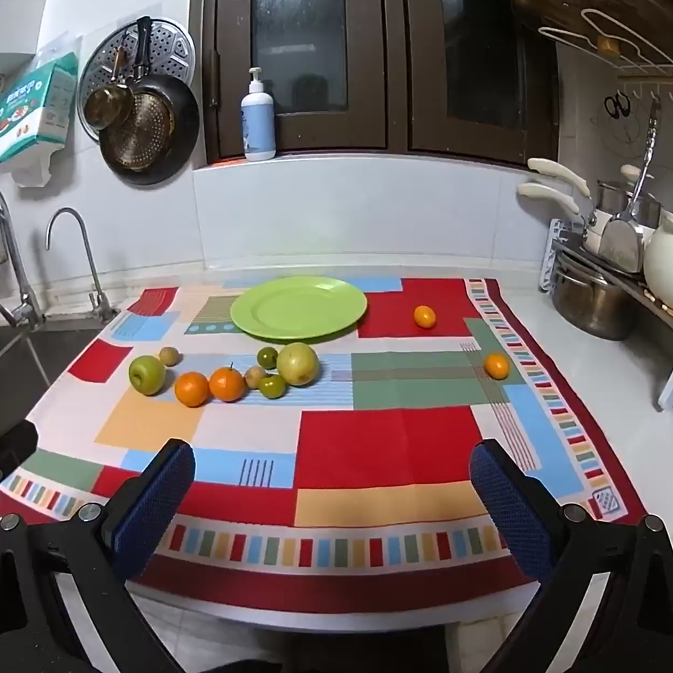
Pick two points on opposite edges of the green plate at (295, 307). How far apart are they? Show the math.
Real size ≈ 21.8 cm
Edge pixels: (231, 308), (365, 308)
Size in pixels = 365 − 231 = 134 px
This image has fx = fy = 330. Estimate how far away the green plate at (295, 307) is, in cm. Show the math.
Depth = focal length × real size ÷ size in pixels = 330 × 21.8 ÷ 134 = 53.7 cm
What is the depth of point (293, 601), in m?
0.18
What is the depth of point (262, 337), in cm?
48.6
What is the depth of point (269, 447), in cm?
31.1
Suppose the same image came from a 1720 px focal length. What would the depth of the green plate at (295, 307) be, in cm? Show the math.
Depth = focal length × real size ÷ size in pixels = 1720 × 21.8 ÷ 134 = 279.8 cm
